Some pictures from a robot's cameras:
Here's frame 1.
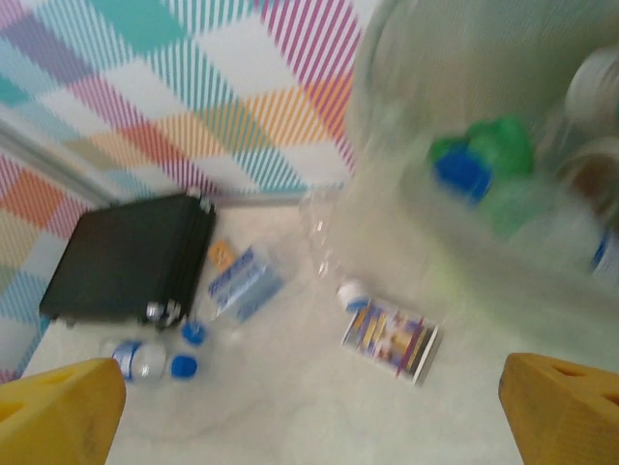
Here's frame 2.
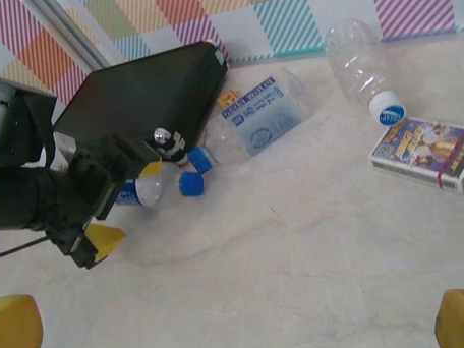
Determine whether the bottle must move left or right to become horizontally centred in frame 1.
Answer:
Left.
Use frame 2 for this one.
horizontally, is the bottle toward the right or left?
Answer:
Right.
